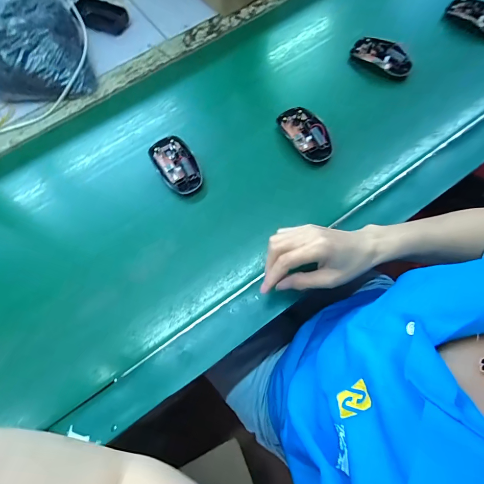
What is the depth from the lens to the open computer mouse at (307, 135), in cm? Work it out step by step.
Opposite edges: (287, 110), (328, 160)
Actual size parallel to the image plane ≈ 10.0 cm
Size in the image = √((328 − 287)² + (160 − 110)²) = 65 px
Focal length ≈ 310 px
Depth = focal length × actual size / size in the image = 310 × 10.0 / 65 = 47.7 cm
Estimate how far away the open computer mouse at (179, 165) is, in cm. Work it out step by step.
Opposite edges: (161, 139), (194, 193)
Actual size parallel to the image plane ≈ 9.7 cm
Size in the image = √((194 − 161)² + (193 − 139)²) = 63 px
Depth = focal length × actual size / size in the image = 310 × 9.7 / 63 = 47.7 cm
